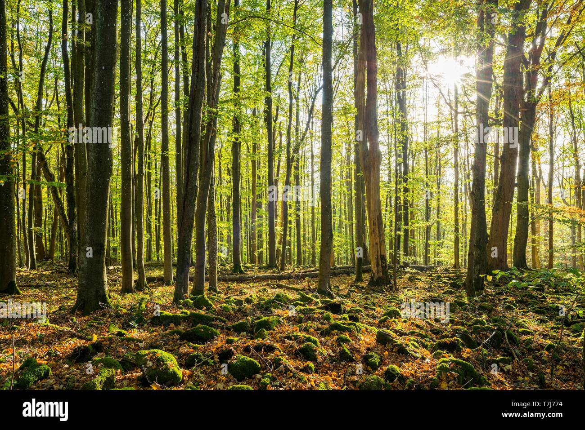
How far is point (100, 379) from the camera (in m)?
3.426
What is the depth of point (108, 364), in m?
3.822
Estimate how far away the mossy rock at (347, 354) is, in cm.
474.2
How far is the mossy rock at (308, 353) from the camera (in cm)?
460.5
